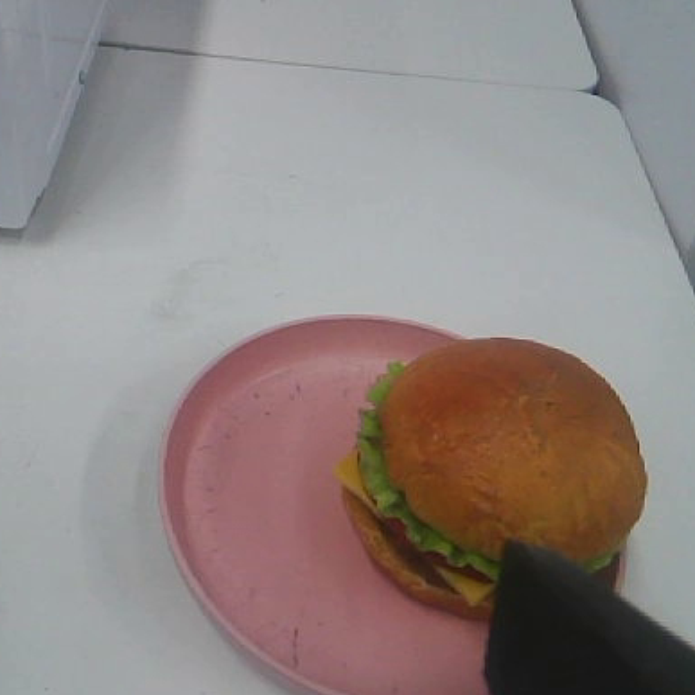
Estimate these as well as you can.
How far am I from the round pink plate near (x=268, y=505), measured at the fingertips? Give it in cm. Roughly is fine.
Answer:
30 centimeters
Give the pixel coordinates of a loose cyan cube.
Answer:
no loose cyan cube in this image
